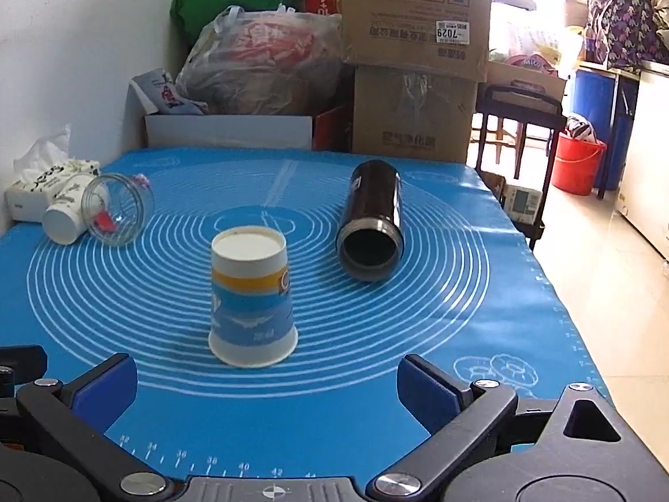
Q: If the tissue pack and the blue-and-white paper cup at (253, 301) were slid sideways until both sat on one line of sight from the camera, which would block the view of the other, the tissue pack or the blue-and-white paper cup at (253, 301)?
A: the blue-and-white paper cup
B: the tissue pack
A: A: the blue-and-white paper cup
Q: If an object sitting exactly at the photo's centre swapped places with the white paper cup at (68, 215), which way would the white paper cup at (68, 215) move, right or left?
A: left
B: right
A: B: right
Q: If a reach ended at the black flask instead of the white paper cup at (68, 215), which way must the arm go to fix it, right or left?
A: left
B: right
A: A: left
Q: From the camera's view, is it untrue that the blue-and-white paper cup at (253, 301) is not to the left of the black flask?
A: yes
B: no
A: A: yes
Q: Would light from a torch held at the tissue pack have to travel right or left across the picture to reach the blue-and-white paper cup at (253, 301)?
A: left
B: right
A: B: right
